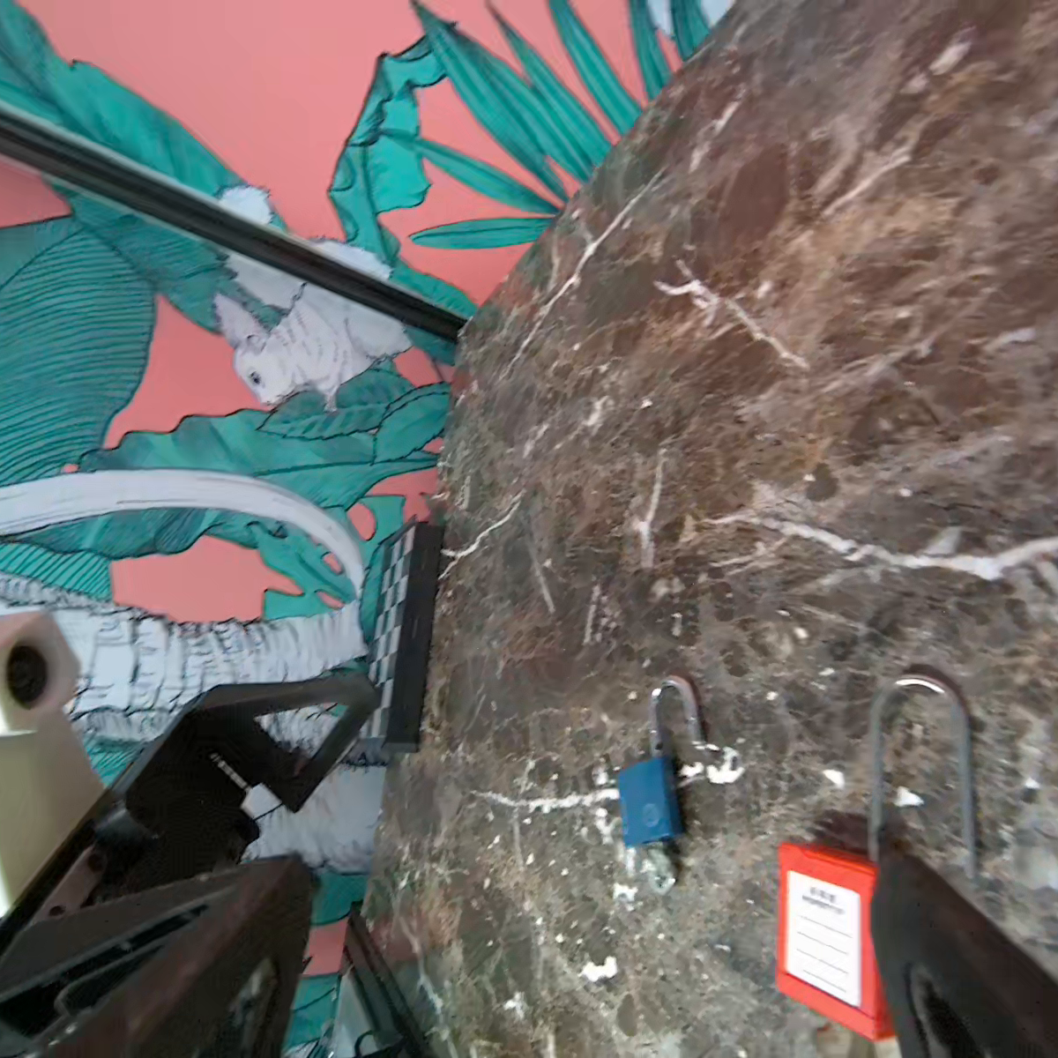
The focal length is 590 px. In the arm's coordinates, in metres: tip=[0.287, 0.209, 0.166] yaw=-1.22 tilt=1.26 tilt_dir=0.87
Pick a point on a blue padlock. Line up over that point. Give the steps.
Blue padlock: at (647, 780)
Going straight down, the gripper lands at: (1031, 886)
Error right in the picture: about -0.155 m
Error up in the picture: about 0.046 m
Picture right, in the arm's axes = (cos(yaw), sin(yaw)) = (cos(-1.22), sin(-1.22)) = (0.344, -0.939)
Picture up, in the arm's axes = (-sin(yaw), cos(yaw)) = (0.939, 0.344)
Move = error right * picture right + error up * picture up = -0.155 * (0.344, -0.939) + 0.046 * (0.939, 0.344) = (-0.010, 0.161) m
Goal = tip + move = (0.287, 0.209) + (-0.010, 0.161) = (0.277, 0.370) m
Length of the move = sqrt((-0.010)^2 + 0.161^2) = 0.161 m
Lined up already (within 0.02 m)? 0.161 >= 0.02, so no
